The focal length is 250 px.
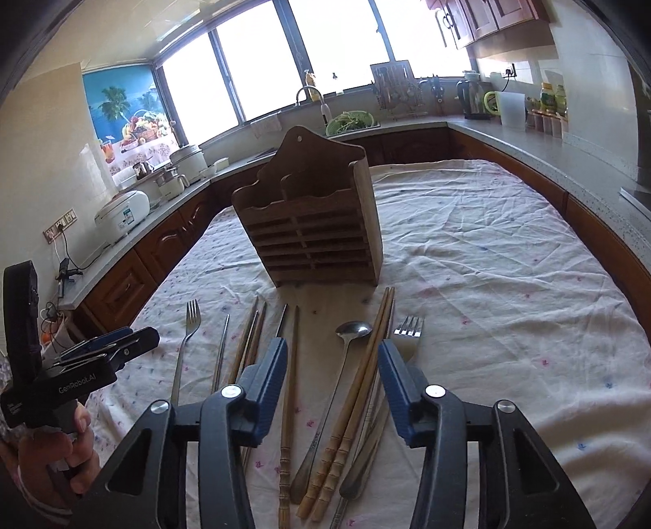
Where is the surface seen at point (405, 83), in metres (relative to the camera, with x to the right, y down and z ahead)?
(0.440, -1.140, 1.081)

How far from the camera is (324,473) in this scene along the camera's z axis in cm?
12.8

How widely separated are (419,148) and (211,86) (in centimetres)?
160.3

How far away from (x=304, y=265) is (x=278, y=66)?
1.79 meters

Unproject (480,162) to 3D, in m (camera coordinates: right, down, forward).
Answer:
(0.343, -0.267, 0.453)

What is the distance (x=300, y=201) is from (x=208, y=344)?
190mm

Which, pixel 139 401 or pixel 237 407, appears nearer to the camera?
pixel 237 407

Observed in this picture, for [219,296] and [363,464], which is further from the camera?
[219,296]

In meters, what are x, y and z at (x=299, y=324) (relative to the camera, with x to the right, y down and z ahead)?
(-0.032, 0.047, 0.251)

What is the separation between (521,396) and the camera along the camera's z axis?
4.96 inches

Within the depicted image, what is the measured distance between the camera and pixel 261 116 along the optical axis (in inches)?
58.07

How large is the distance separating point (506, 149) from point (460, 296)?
0.53m

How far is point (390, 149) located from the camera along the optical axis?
1.09 metres

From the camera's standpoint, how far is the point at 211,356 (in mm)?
244

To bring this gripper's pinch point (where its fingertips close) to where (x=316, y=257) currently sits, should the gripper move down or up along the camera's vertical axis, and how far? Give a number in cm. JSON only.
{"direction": "up", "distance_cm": 5.9}

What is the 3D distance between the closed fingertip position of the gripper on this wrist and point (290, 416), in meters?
0.09

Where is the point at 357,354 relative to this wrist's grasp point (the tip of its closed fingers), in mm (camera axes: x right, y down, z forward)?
(21, 28, 76)

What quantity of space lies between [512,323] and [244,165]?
1378mm

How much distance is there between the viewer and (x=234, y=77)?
1298mm

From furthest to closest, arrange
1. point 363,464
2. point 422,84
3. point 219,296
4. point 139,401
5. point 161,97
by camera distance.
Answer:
1. point 161,97
2. point 422,84
3. point 219,296
4. point 139,401
5. point 363,464

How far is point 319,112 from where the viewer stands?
1349mm

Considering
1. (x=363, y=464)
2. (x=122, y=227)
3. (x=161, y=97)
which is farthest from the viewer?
(x=161, y=97)

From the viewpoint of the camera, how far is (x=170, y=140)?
145.2cm

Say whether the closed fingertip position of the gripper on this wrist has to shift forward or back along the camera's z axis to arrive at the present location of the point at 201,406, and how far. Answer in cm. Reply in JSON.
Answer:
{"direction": "back", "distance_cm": 6.0}

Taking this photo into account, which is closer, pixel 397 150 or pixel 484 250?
pixel 484 250

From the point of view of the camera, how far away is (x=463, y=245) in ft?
0.91

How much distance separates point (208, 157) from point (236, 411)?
2084 millimetres
